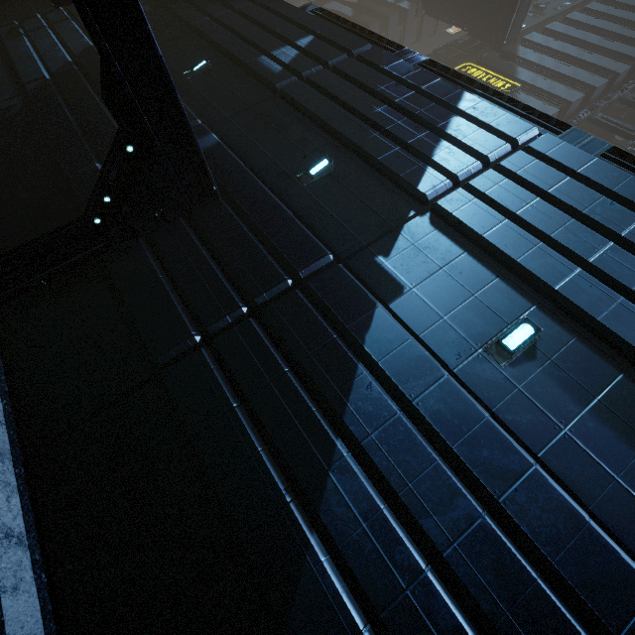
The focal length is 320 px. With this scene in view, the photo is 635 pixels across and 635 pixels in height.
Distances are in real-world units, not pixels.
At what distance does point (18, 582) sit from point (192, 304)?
13.4ft

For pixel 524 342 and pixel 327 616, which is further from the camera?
pixel 524 342

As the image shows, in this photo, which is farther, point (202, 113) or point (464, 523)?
point (202, 113)

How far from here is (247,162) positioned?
7.84 meters

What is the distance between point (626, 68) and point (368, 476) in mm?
38639

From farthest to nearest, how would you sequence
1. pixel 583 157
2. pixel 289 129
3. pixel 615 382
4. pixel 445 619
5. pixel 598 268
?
pixel 289 129, pixel 583 157, pixel 598 268, pixel 615 382, pixel 445 619

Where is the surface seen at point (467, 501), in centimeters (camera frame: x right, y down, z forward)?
(187, 228, 394)

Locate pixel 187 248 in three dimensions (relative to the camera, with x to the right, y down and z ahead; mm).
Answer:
(-2594, -1371, 6312)

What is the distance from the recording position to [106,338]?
568cm

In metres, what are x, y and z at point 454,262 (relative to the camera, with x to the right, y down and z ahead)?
(2.58, -1.03, 5.95)

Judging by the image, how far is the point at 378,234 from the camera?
6.41m

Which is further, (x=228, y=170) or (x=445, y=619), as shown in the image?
(x=228, y=170)

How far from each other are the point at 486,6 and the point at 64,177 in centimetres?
3932

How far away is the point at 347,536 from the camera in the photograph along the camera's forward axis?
3855 millimetres

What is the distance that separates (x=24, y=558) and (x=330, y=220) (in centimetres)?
695

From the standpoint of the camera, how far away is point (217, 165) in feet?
24.7

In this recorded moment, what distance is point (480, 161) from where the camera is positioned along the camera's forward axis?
7117mm

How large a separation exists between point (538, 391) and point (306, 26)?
1319cm

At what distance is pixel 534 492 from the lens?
394 cm

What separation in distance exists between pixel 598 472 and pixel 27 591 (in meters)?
7.24

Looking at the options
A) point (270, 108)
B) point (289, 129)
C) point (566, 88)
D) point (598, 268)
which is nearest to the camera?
point (598, 268)

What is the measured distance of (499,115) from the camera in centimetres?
768

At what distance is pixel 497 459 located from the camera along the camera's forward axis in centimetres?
414
